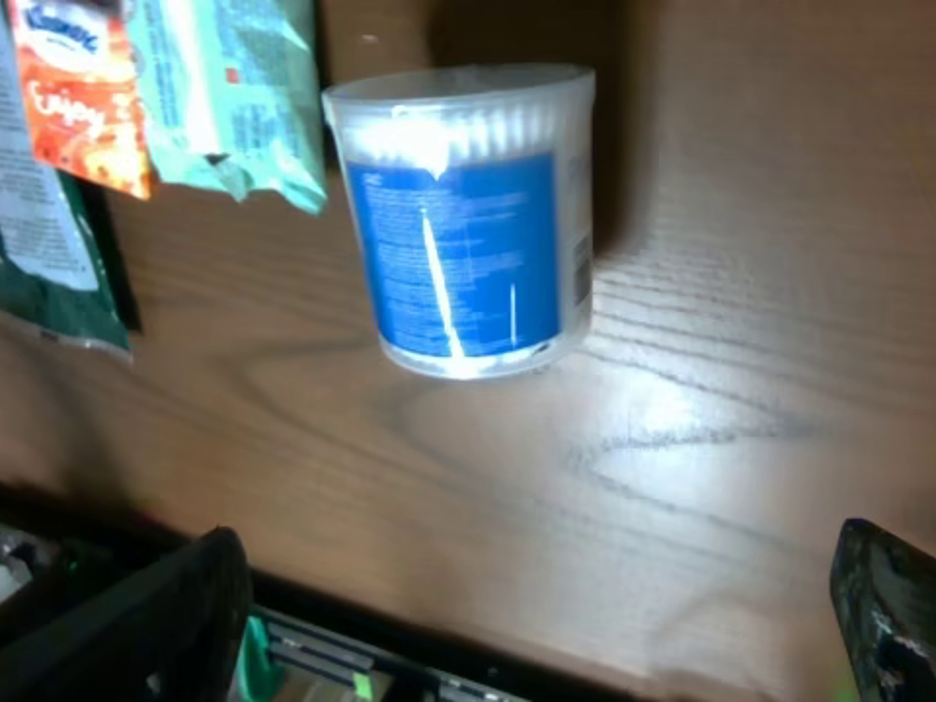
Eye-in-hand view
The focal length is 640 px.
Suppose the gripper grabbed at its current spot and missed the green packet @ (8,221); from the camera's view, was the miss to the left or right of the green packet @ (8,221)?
right
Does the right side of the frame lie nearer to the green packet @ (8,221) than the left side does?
no
